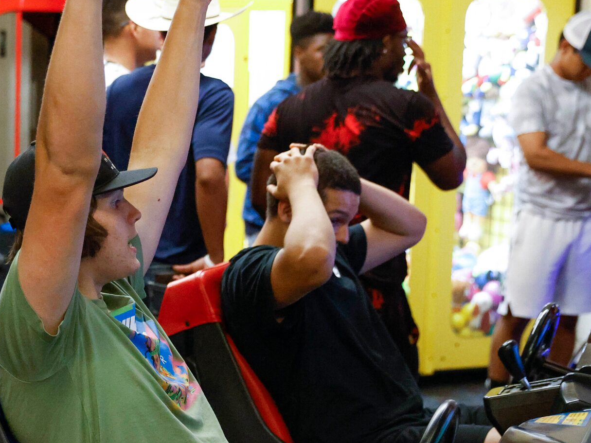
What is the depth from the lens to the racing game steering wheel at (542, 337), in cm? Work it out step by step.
Opposite edges: (555, 302), (529, 379)
Physical size parallel to the image plane: about 16.8 cm
Size in pixels = sqrt((555 - 529)^2 + (379 - 302)^2) = 81 px
Focal length: about 1180 px
Distance from the camera = focal length * physical size / size in pixels = 1180 * 16.8 / 81 = 244.7 cm
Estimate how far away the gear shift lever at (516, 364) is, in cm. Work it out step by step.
Opposite edges: (510, 340), (526, 388)
Physical size parallel to the image plane: about 9.9 cm
Size in pixels = sqrt((526 - 510)^2 + (388 - 340)^2) = 51 px
Distance from the camera = focal length * physical size / size in pixels = 1180 * 9.9 / 51 = 229.1 cm
